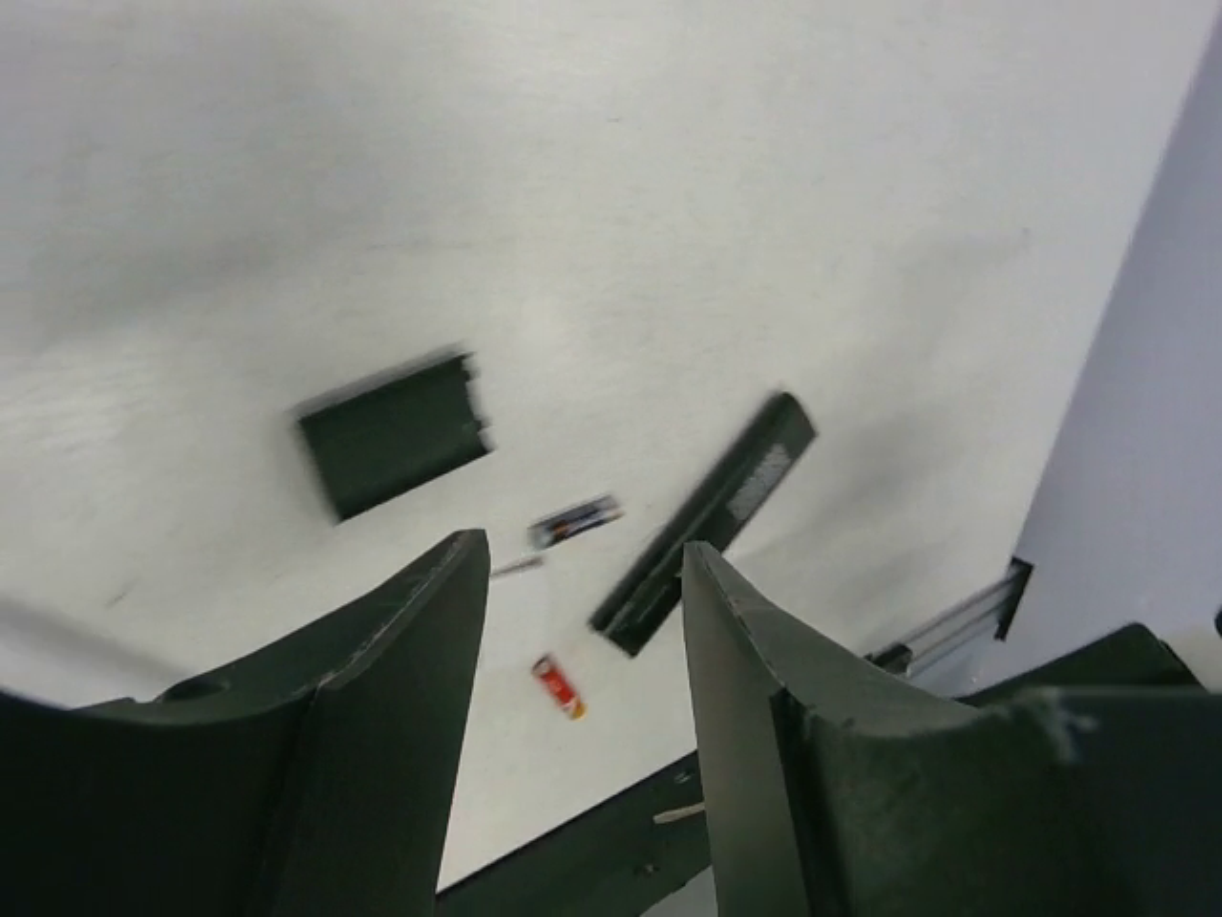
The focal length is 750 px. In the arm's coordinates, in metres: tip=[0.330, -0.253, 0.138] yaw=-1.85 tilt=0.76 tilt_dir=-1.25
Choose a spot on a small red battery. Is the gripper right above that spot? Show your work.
Small red battery: pixel (545, 669)
Going straight down, the gripper lands at: (352, 375)
Gap right in the image ≈ 0.066 m
Gap up in the image ≈ -0.159 m
Image right, in the arm's axes = (cos(yaw), sin(yaw)) = (cos(-1.85), sin(-1.85)) = (-0.276, -0.961)
Image up, in the arm's axes = (-sin(yaw), cos(yaw)) = (0.961, -0.276)
Move = gap right × image right + gap up × image up = 0.066 × (-0.276, -0.961) + (-0.159) × (0.961, -0.276) = (-0.171, -0.020) m
Goal = tip + move = (0.330, -0.253) + (-0.171, -0.020) = (0.159, -0.273) m
Length of the move = √((-0.171)² + (-0.020)²) = 0.172 m
Lined up (within 0.02 m)? 0.172 ≥ 0.02, so no
